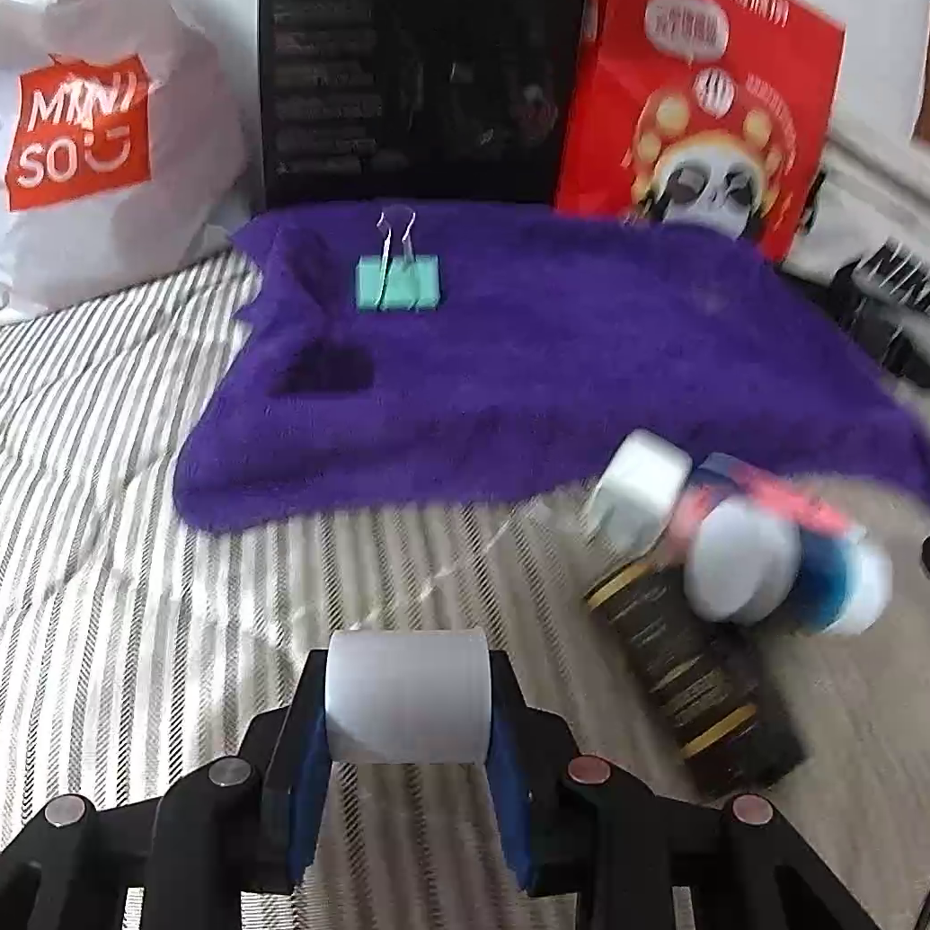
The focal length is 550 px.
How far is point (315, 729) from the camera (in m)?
0.091
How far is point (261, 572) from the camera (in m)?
0.173
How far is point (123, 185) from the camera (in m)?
0.230
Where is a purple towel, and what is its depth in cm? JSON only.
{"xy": [572, 333], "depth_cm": 26.8}
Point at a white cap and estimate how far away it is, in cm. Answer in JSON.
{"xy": [637, 491], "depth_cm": 16.8}
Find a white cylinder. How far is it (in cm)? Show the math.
Pixel: (403, 695)
Edge pixels: (325, 698), (489, 696)
Size in the image = sqrt((489 - 325)^2 + (698 - 696)^2) = 164 px
True size: about 3.1 cm
Depth = focal length * true size / size in the image = 550 * 3.1 / 164 = 10.4 cm
